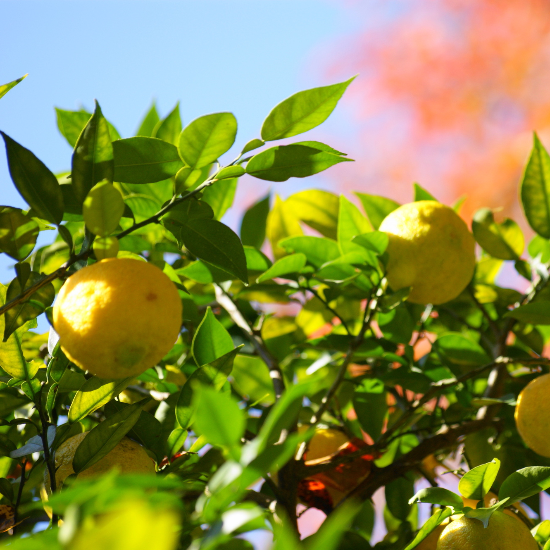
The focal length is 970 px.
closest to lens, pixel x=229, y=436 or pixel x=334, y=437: Pixel x=229, y=436
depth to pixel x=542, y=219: 570 mm
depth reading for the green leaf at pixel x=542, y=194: 565 mm
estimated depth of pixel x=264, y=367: 561 mm
